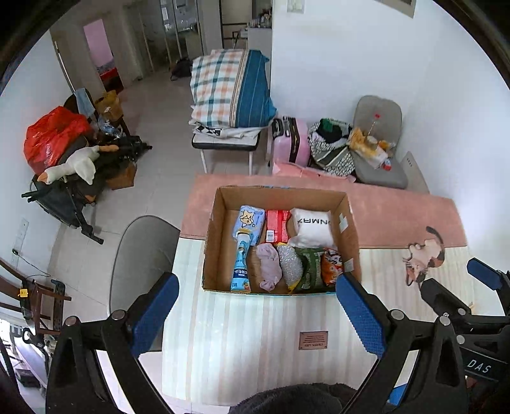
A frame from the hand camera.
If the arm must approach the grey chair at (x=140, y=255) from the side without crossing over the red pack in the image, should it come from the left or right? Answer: left
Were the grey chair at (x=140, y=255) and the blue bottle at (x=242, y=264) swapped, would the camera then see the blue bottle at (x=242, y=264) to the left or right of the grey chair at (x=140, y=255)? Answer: left
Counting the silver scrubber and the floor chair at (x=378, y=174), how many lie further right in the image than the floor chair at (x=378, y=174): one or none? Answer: none
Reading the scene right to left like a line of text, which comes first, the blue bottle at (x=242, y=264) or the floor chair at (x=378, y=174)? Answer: the floor chair
